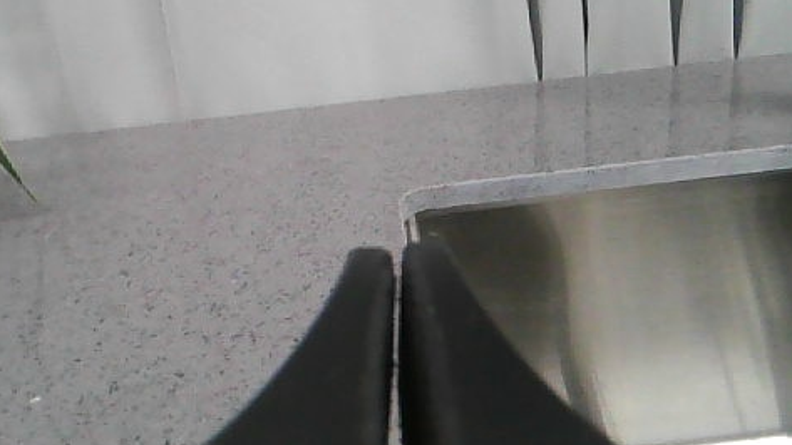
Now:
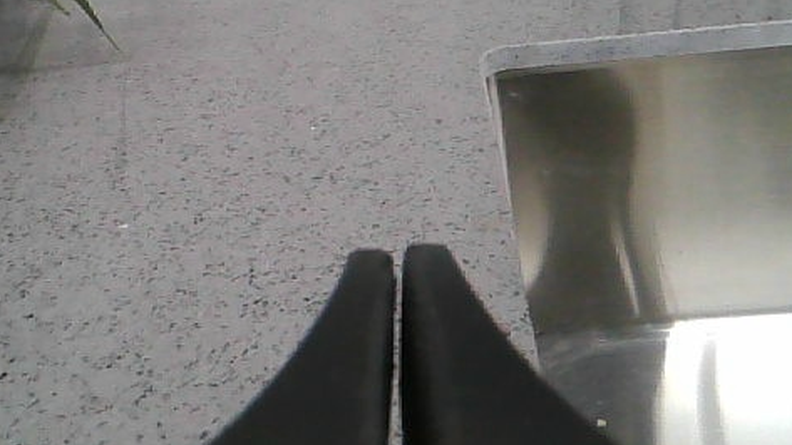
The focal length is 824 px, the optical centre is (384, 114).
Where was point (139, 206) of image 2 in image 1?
[53, 376]
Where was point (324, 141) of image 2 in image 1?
[244, 295]
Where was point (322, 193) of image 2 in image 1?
[241, 352]
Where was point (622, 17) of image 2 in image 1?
[532, 155]
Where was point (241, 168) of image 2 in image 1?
[160, 328]
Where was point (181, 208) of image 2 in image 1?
[96, 376]
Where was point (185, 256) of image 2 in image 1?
[98, 431]
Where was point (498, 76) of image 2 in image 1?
[417, 216]
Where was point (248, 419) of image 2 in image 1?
on the gripper
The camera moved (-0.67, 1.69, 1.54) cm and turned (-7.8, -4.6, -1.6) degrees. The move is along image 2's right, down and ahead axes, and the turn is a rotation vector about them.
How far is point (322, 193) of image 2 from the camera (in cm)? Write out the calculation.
Match in image 1: (241, 352)
Lens distortion: small
With the camera's turn undone = (241, 352) rotated by (7.8, 4.6, 1.6) degrees = (307, 229)
Shift in y = 229 - 193 = 36 px
Pixels from centre = 229 - 114 = 115 px
Depth = (focal length * move down - pixels from centre * move ahead) / shift = (824 * 1.69 - 115 * 1.54) / 36 = (1392.56 - 177.1) / 36 = 1215.46 / 36 = 33.8 cm
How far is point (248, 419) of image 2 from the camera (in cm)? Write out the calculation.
Match in image 1: it moves with the camera, so can't triangulate
Depth by eye ~ 7.5 cm
